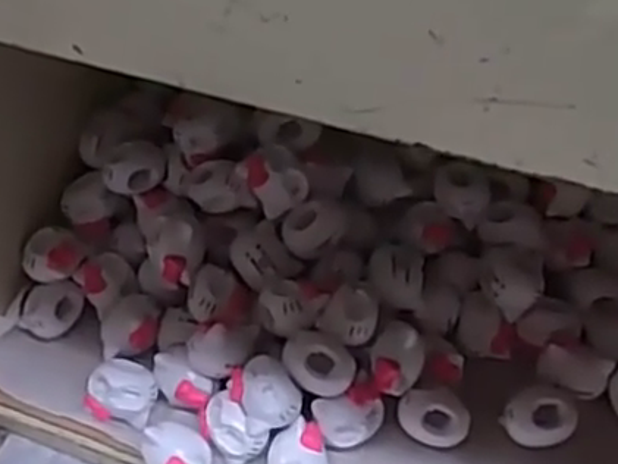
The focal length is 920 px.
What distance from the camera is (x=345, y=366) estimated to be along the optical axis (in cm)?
32.3

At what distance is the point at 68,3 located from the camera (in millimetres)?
170

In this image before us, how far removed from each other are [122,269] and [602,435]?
192mm

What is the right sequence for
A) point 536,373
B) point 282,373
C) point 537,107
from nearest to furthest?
point 537,107 < point 282,373 < point 536,373

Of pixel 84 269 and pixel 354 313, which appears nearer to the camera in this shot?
pixel 354 313

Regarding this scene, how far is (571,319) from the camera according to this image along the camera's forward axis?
362mm

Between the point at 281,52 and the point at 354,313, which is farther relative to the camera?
the point at 354,313

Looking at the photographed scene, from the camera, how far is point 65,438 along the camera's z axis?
0.35m

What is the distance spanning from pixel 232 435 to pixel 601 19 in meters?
0.23

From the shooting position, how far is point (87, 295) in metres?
0.37

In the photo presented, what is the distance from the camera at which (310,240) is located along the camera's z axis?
347 millimetres

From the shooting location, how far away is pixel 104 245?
0.37 metres

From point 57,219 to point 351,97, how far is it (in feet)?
0.79

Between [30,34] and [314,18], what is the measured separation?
0.06m

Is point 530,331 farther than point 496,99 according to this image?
Yes

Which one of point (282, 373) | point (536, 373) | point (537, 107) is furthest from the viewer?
point (536, 373)

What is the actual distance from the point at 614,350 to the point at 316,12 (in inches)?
9.85

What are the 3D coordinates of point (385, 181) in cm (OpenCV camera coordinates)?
(3.0, -2.0, 37.0)

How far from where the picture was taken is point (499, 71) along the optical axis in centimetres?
14.5

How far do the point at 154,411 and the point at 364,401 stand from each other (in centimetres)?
7.9

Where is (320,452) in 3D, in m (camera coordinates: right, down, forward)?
(0.004, 0.076, 0.321)

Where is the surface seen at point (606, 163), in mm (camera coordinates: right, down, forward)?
(48, -11, 151)

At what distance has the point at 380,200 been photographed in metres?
0.37
